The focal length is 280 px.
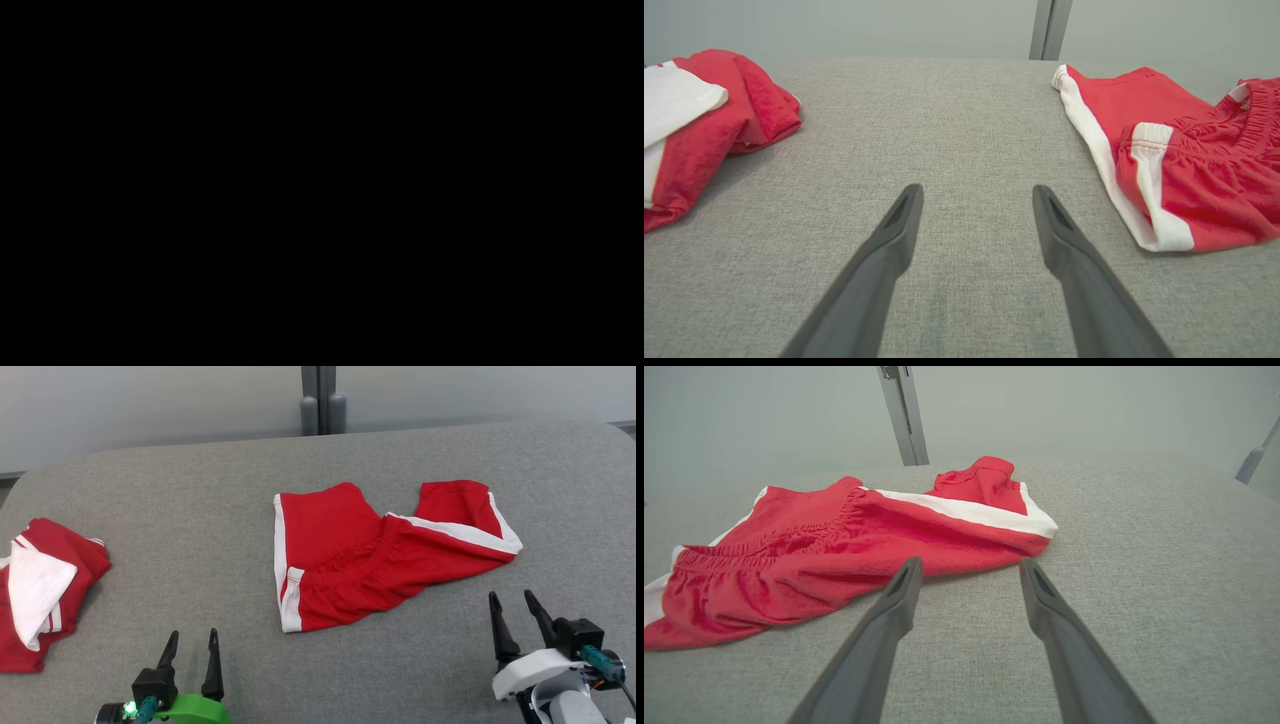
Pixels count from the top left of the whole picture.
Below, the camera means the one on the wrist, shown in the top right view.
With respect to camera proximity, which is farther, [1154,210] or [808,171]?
[808,171]

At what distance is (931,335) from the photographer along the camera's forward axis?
0.437 ft

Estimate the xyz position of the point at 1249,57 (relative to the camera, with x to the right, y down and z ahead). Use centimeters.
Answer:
(74.8, -31.7, 64.5)

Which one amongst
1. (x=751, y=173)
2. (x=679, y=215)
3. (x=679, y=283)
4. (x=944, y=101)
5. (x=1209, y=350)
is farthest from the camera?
(x=944, y=101)

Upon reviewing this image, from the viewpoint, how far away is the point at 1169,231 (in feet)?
0.490

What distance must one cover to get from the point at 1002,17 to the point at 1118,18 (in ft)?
0.882

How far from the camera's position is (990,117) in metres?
0.254

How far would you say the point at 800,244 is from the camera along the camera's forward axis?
164mm

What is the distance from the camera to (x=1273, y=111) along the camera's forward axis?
195 mm

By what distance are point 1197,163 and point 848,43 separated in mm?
700

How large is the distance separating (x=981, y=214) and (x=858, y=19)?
618mm

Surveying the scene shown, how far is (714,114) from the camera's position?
18.1 cm

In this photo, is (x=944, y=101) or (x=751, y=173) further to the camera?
(x=944, y=101)

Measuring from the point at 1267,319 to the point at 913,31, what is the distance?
700 mm

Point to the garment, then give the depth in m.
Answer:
[1199, 154], 0.172 m

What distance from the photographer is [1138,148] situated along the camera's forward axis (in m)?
0.180

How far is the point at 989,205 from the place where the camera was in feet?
0.599

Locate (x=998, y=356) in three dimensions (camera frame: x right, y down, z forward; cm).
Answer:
(1.7, 8.4, 12.7)
